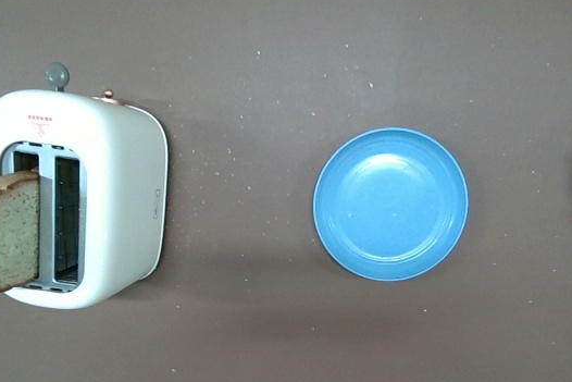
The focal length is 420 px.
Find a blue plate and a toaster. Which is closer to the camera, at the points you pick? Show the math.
Blue plate: at (389, 194), depth ≈ 55.7 cm
Toaster: at (98, 150), depth ≈ 40.9 cm
Depths: 40.9 < 55.7
Answer: toaster
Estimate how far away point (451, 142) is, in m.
0.549
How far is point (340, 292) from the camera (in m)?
0.595
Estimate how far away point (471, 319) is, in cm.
59.6
